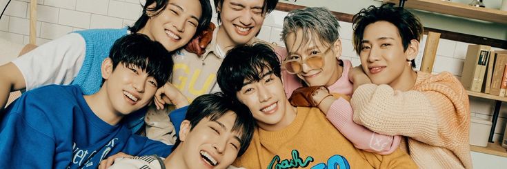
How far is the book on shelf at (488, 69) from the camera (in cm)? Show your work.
Opposite edges: (494, 50), (484, 93)
Actual size: about 34.3 cm
Size in pixels = sqrt((494 - 484)^2 + (93 - 50)^2) = 44 px
Focal length: about 390 px
Depth = focal length * actual size / size in pixels = 390 * 34.3 / 44 = 304.0 cm
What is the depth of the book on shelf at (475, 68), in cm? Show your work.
Opposite edges: (480, 45), (469, 90)
Actual size: about 37.3 cm
Size in pixels = sqrt((480 - 469)^2 + (90 - 45)^2) = 46 px
Depth = focal length * actual size / size in pixels = 390 * 37.3 / 46 = 316.2 cm
